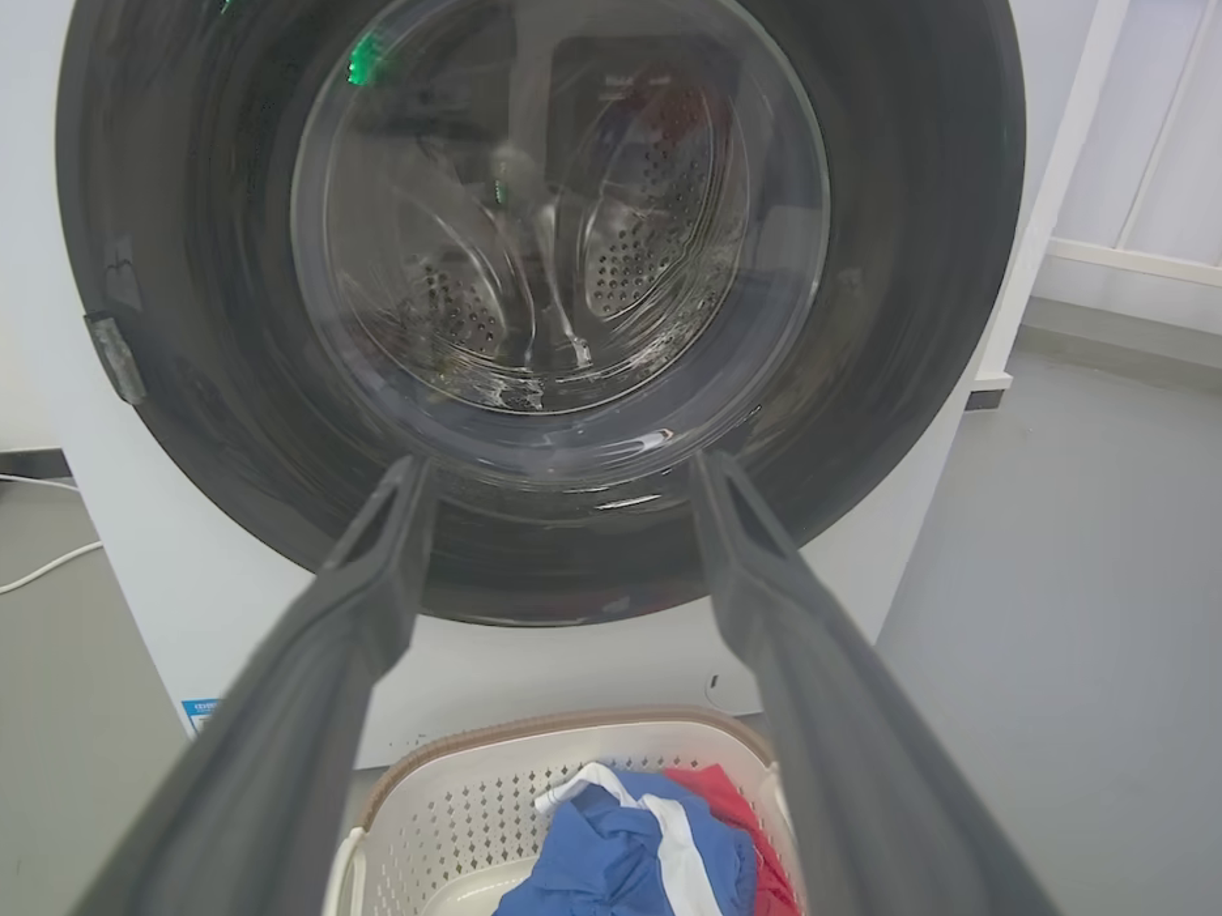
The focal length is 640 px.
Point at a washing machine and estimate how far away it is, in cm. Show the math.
Position in the image: (553, 233)
Edge pixels: (33, 371), (969, 371)
Apparent size = 969 - 33 = 936 px
True size ≈ 54.4 cm
Distance = focal length × true size / apparent size = 640 × 54.4 / 936 = 37.2 cm
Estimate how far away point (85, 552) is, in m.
0.858
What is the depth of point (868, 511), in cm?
51.1
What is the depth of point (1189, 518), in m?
0.969
